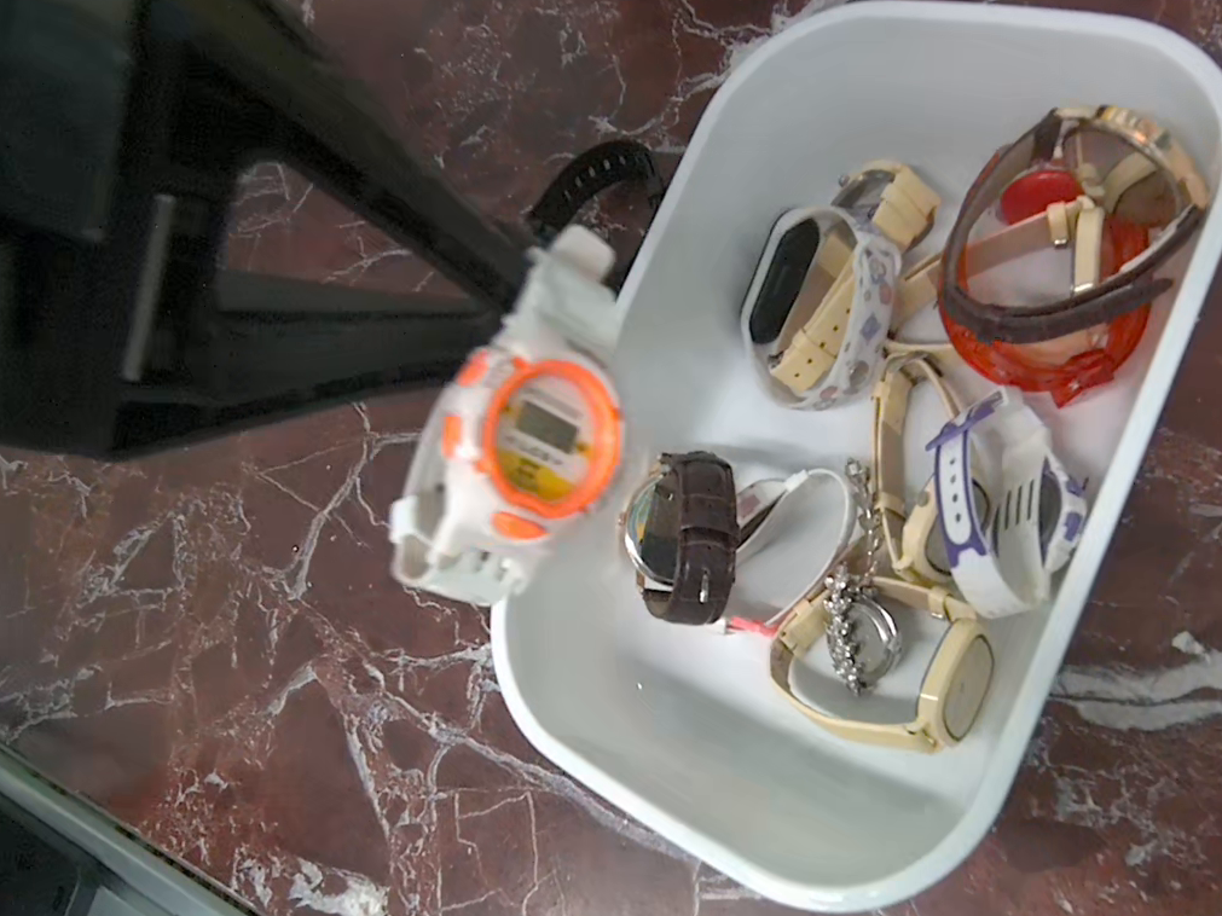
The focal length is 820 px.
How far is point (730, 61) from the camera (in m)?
0.366
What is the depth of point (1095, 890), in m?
0.236
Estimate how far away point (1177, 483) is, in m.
0.254
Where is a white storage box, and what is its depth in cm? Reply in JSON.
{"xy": [647, 705], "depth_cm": 29.7}
